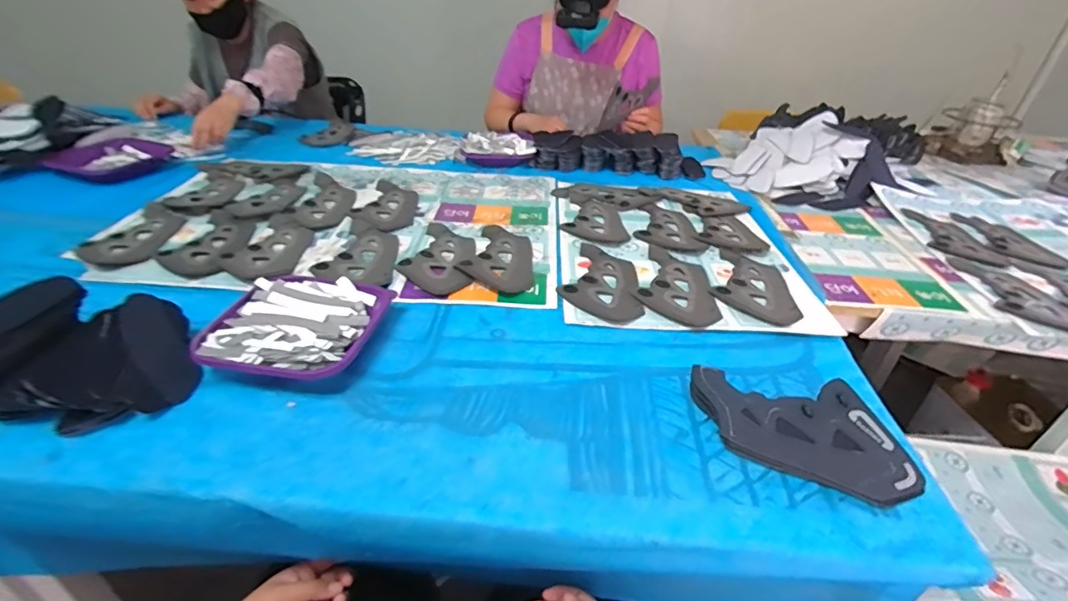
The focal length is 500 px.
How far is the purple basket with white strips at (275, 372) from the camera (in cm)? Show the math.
Edges: (190, 355), (395, 294)
True span ≈ 25.4 cm
Span in pixels = √((395 - 190)² + (355 - 294)²) = 214 px
Distance from the camera = focal length × true span / span in pixels = 500 × 25.4 / 214 = 59.3 cm
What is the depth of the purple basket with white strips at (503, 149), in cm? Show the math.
Edges: (461, 146), (536, 152)
True span ≈ 18.0 cm
Span in pixels = √((536 - 461)² + (152 - 146)²) = 75 px
Distance from the camera = focal length × true span / span in pixels = 500 × 18.0 / 75 = 120.0 cm
